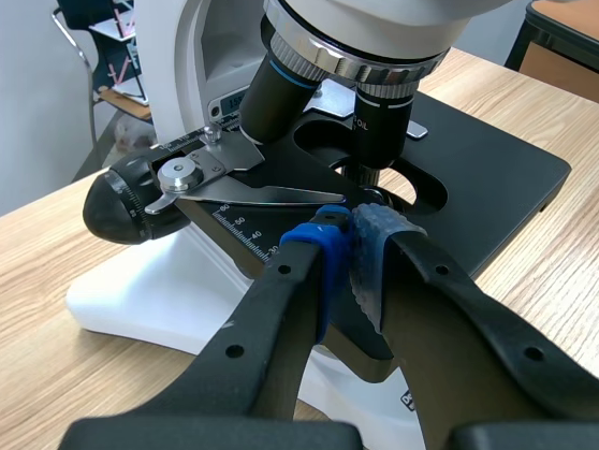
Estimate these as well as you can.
Question: What is the depth value of the point at 69,37 (mm)?
Answer: 1158 mm

Question: i need the depth for the point at 30,51
Answer in mm.
Answer: 1242 mm

Question: what's the real distance the point at 69,37 to the metal slide clip at 237,183
Answer in mm.
Answer: 1250 mm

Question: I'm wondering how far the lens at 381,135 is from the point at 296,76. Answer in mm.
Answer: 41 mm

Question: distance from camera to the metal slide clip at 237,183 (mm)?
Answer: 176 mm

Question: Depth of the point at 582,75 from the viewer (mm)?
Answer: 804 mm

